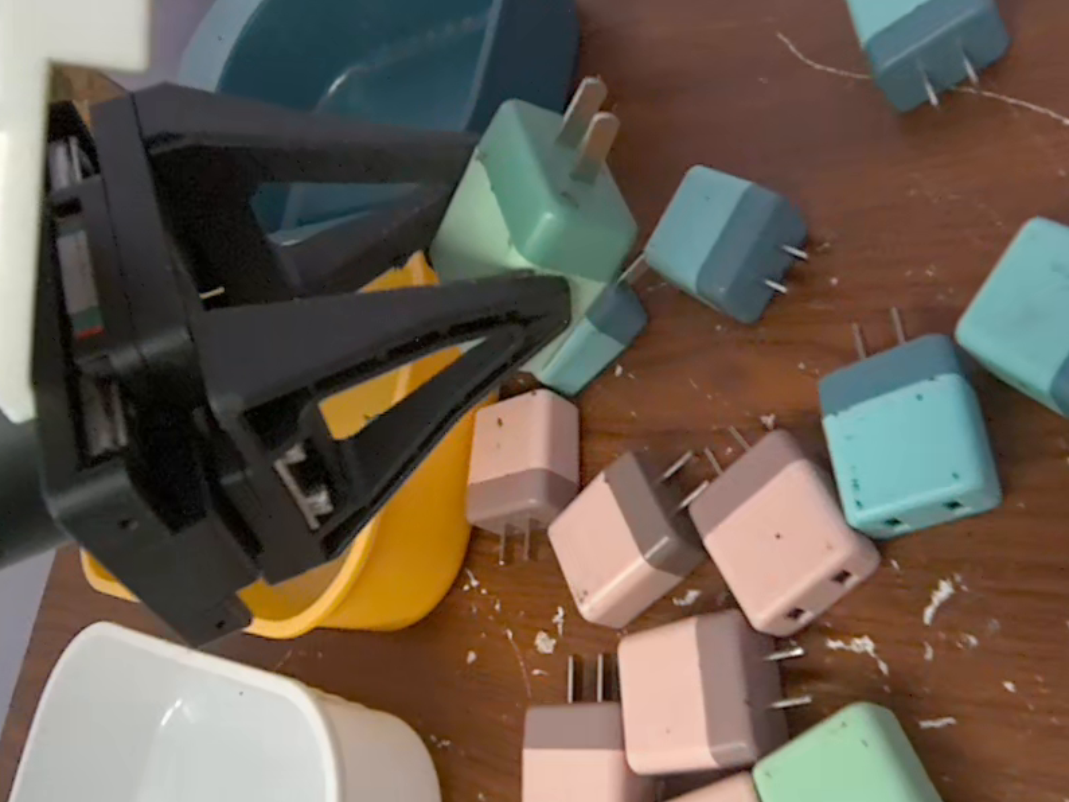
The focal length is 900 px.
(1) Is the teal-blue plug near (730,236) small enough across to fit a 100 millimeters opening?
A. No
B. Yes
Solution: B.
(2) Let me know the depth of the teal-blue plug near (730,236).
A. 97 millimeters
B. 219 millimeters
C. 146 millimeters
D. 329 millimeters
Solution: D.
